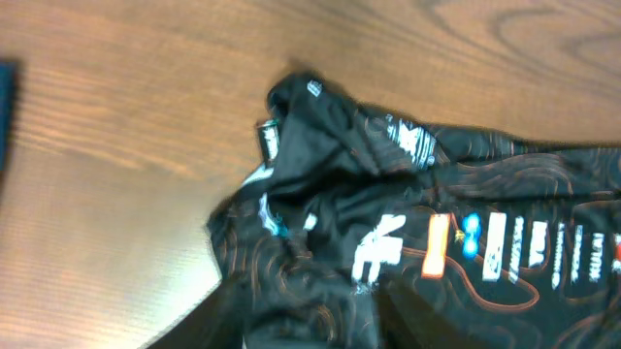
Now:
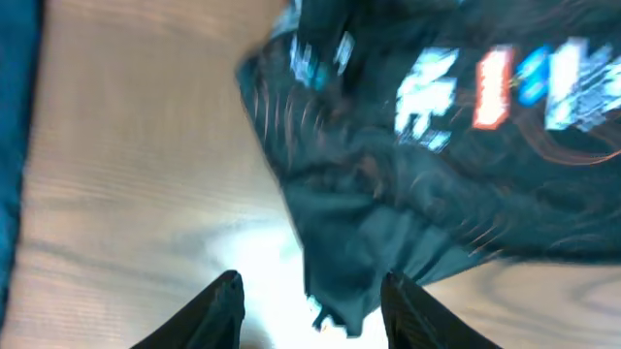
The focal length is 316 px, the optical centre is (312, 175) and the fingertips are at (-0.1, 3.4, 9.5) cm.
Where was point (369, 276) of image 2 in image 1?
out of view
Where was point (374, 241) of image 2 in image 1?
out of view
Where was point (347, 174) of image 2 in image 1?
[305, 322]
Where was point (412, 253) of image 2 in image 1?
out of view
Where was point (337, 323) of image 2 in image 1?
out of view
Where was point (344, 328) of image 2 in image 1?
out of view
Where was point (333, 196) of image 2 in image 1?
[291, 343]
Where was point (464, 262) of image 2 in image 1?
out of view
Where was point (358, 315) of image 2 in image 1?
out of view
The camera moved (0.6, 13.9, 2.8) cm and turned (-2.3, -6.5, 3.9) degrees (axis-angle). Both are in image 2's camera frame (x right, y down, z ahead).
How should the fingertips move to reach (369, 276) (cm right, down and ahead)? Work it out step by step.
In image 1: out of view, so can't triangulate
Estimated depth ≈ 28.3 cm
Right of the camera = (x − centre x) × depth ÷ focal length = (369 − 312) × 28.3 ÷ 316 = 5.1 cm
Down from the camera = (y − centre y) × depth ÷ focal length = (276 − 175) × 28.3 ÷ 316 = 9.0 cm
From the fingertips = (right, down, depth) − fingertips = (5.1, 9.0, 28.3) − (-0.1, 3.4, 9.5) = (5.2, 5.6, 18.8) cm
If I closed now, would that point be between the fingertips? no
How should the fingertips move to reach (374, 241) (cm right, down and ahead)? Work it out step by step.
In image 1: out of view, so can't triangulate
Estimated depth ≈ 29.5 cm
Right of the camera ≈ 5.7 cm
Down from the camera ≈ 6.3 cm
From the fingertips = (right, down, depth) − fingertips = (5.7, 6.3, 29.5) − (-0.1, 3.4, 9.5) = (5.8, 2.9, 20.0) cm
If I closed now, would that point be between the fingertips? no
